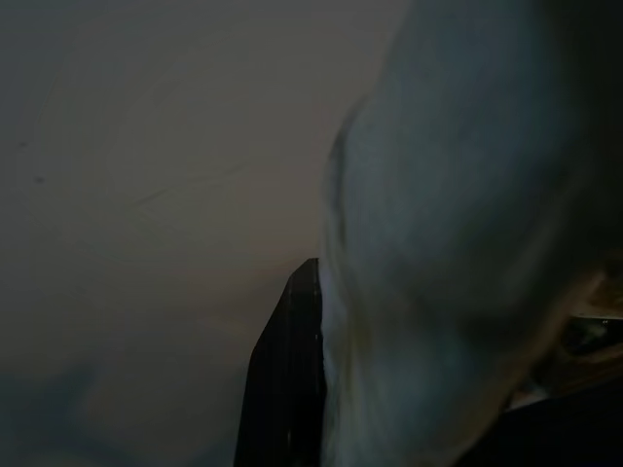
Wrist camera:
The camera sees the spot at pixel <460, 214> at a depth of 7.9 cm.
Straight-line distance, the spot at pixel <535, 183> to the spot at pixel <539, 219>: 0.8 cm.
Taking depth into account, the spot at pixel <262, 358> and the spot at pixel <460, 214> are 4.8 cm apart.
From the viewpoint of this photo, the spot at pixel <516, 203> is 8.0 cm away.
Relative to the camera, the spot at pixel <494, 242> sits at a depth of 8.0 cm.
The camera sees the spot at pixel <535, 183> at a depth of 8.1 cm.
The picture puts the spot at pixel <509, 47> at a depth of 8.3 cm.
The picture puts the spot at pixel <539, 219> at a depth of 8.2 cm.
